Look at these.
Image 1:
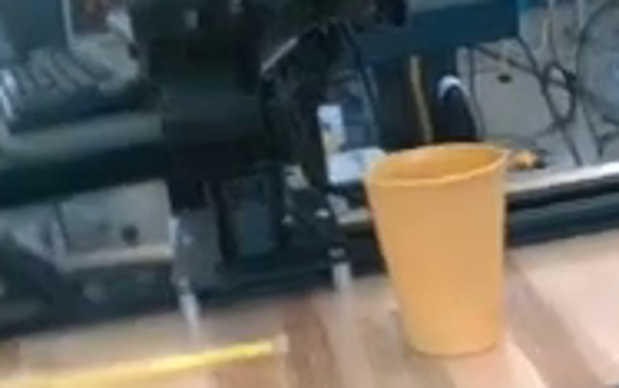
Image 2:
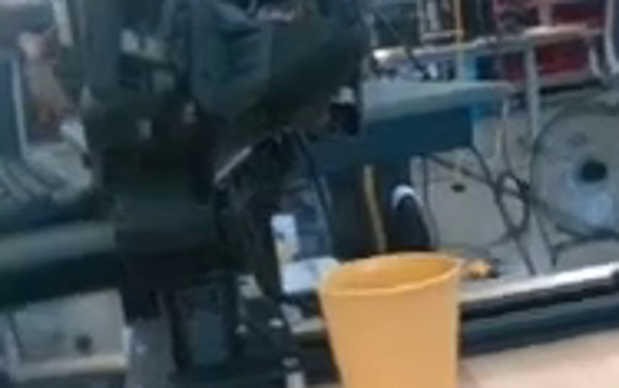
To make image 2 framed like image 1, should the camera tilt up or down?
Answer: down
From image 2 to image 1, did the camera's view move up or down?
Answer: down
